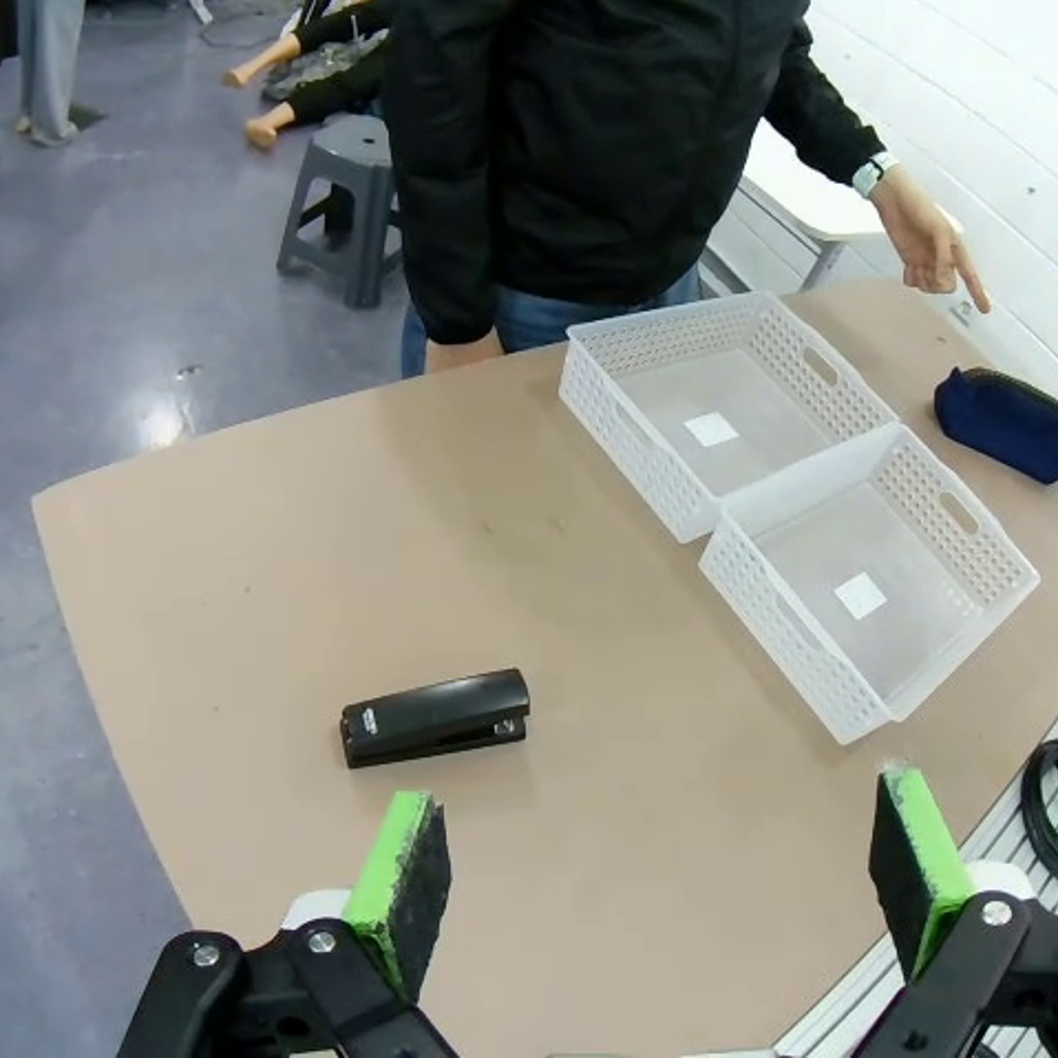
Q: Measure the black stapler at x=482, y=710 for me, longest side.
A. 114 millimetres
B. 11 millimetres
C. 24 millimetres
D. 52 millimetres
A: A
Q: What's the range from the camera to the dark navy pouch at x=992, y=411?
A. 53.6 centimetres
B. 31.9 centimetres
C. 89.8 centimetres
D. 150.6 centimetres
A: C
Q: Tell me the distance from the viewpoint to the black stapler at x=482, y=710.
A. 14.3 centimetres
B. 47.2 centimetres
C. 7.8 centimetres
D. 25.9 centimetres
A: B
